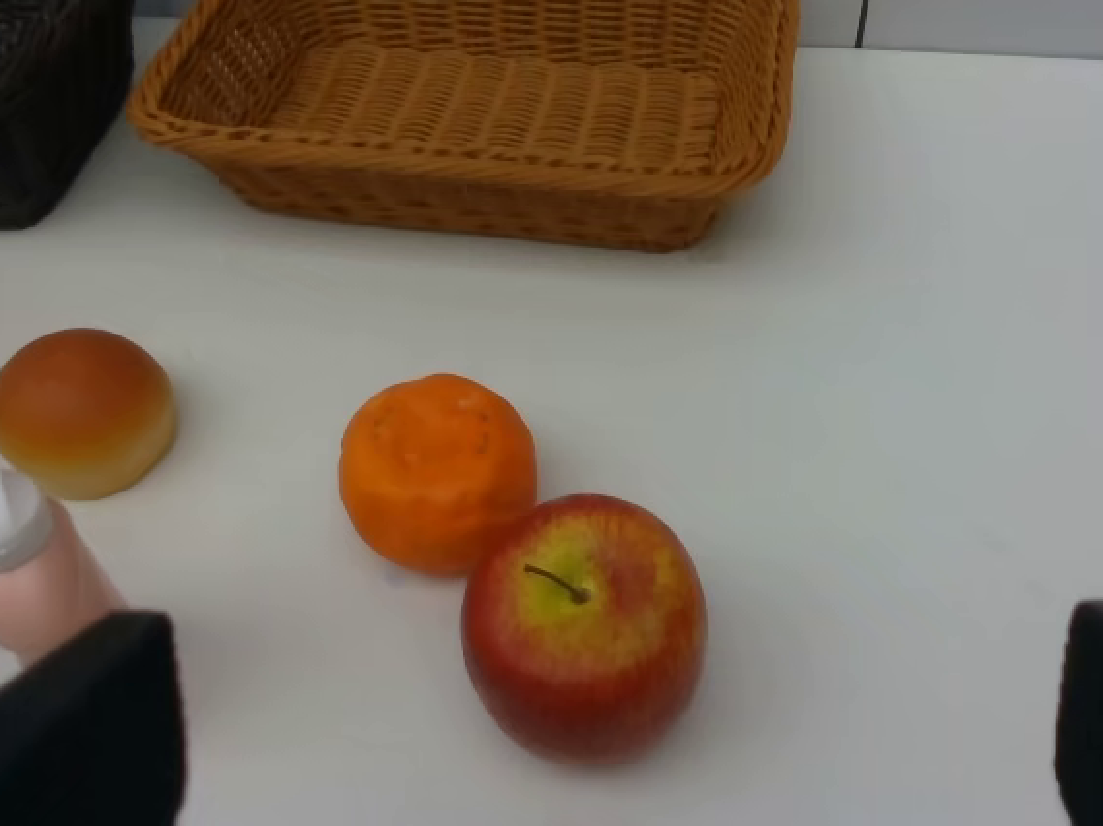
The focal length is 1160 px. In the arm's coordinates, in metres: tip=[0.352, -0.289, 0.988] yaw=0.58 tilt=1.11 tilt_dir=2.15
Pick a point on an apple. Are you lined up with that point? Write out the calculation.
Apple: at (586, 623)
Spot straight below the gripper: below the picture
Gap right in the picture ≈ -0.006 m
Gap up in the picture ≈ 0.114 m
Picture right, in the arm's axes = (cos(yaw), sin(yaw)) = (cos(0.58), sin(0.58)) = (0.836, 0.548)
Picture up, in the arm's axes = (-sin(yaw), cos(yaw)) = (-0.548, 0.836)
Move = gap right * picture right + gap up * picture up = -0.006 * (0.836, 0.548) + 0.114 * (-0.548, 0.836) = (-0.067, 0.092) m
New position = tip + move = (0.352, -0.289) + (-0.067, 0.092) = (0.285, -0.197) m
Length of the move = sqrt((-0.067)^2 + 0.092^2) = 0.114 m
Lined up (within 0.02 m)? 0.114 >= 0.02, so no
